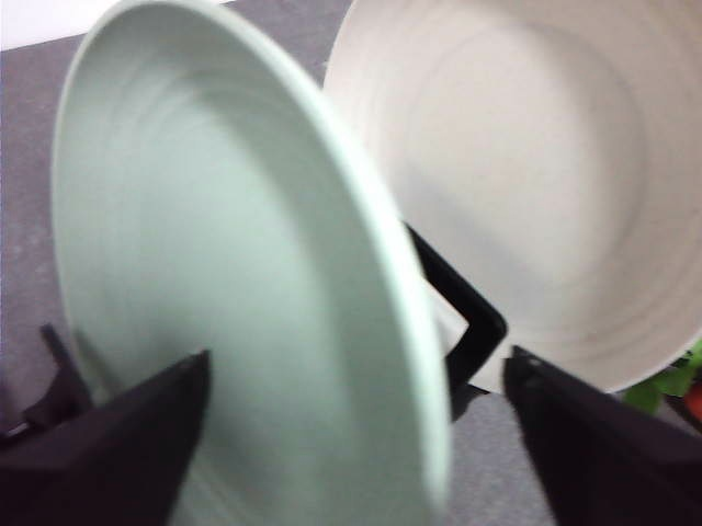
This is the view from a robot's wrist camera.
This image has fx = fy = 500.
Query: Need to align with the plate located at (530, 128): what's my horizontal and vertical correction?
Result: right 7.9 cm, up 4.9 cm
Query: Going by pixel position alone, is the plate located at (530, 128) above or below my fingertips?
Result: above
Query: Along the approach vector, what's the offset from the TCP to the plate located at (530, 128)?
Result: 12.3 cm
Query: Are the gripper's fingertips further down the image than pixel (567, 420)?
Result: no
